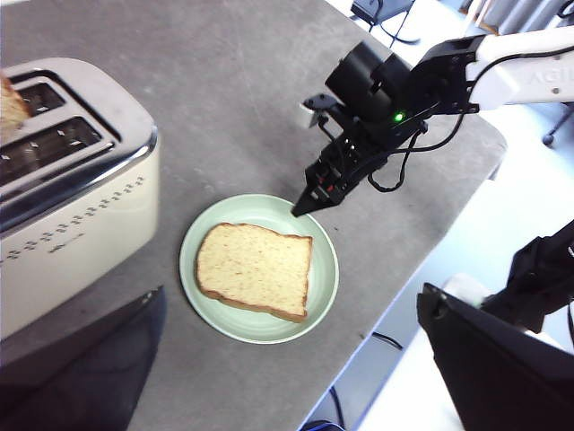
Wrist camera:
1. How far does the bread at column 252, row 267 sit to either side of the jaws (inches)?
Left: 2.1 in.
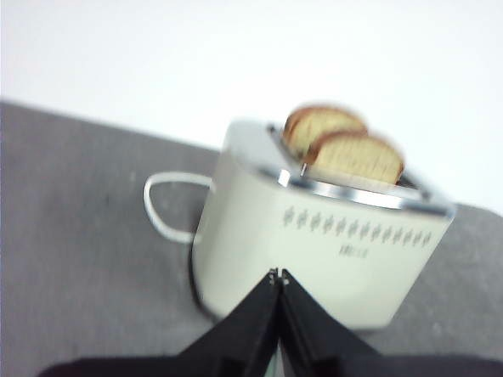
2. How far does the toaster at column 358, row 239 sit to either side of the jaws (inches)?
Right: 3.1 in.
